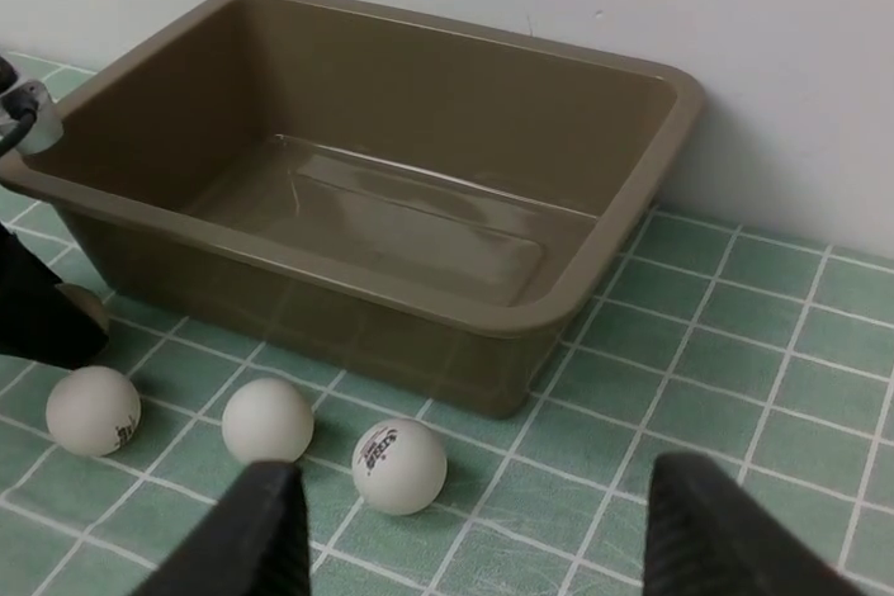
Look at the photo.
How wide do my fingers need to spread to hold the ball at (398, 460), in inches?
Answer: 1.6 in
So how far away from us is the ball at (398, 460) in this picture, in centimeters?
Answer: 47.8 cm
